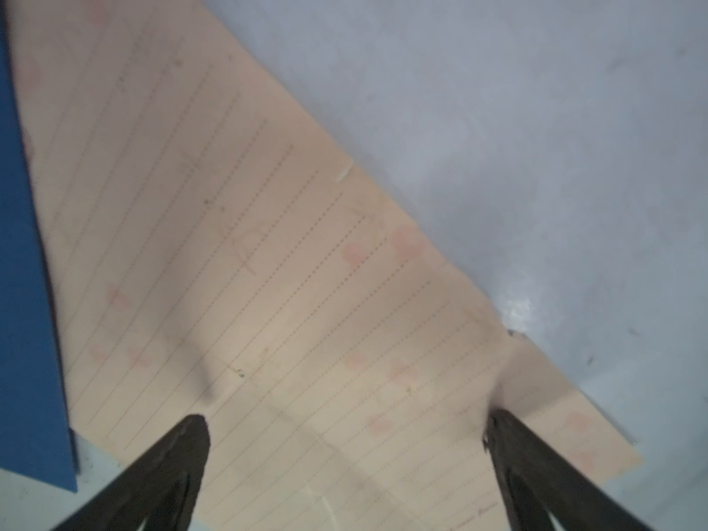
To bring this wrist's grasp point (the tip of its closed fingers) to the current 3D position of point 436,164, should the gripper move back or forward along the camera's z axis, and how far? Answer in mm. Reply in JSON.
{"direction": "back", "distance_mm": 23}

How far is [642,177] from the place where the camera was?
0.071 meters

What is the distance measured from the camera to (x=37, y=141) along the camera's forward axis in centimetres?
7.7

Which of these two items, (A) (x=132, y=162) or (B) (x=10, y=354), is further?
(B) (x=10, y=354)

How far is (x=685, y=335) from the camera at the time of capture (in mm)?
84

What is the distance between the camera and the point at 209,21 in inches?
2.55

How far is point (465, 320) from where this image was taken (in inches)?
3.42

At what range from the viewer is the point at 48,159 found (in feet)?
0.256

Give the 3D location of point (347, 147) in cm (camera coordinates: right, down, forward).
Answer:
(-0.2, -2.7, 7.2)

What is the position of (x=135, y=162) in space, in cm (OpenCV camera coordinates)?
(-5.9, -2.6, 7.7)

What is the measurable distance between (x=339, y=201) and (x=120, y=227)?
65mm

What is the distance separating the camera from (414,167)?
7.3 cm

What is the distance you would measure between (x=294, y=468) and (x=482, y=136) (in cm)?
12.1

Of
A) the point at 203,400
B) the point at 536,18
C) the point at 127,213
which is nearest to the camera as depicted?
the point at 536,18

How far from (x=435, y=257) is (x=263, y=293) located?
1.98 inches

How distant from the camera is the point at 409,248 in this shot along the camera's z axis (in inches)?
3.17

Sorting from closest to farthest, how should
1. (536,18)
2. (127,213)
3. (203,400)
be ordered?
(536,18) < (127,213) < (203,400)

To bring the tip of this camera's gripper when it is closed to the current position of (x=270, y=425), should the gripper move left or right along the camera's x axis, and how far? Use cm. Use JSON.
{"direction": "left", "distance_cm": 2.7}

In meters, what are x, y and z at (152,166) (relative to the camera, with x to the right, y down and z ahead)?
(-0.054, -0.025, 0.077)

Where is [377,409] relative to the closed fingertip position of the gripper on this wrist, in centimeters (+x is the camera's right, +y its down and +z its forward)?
(1.1, -0.4, 0.5)

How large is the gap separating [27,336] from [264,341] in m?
0.083

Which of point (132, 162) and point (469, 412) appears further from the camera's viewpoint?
point (469, 412)

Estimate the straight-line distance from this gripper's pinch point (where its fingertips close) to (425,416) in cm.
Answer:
2.7

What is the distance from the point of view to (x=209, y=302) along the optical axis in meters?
0.091

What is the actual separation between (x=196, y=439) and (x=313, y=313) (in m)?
0.052

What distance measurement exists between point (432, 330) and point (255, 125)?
0.233 ft

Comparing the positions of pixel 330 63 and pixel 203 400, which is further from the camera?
pixel 203 400
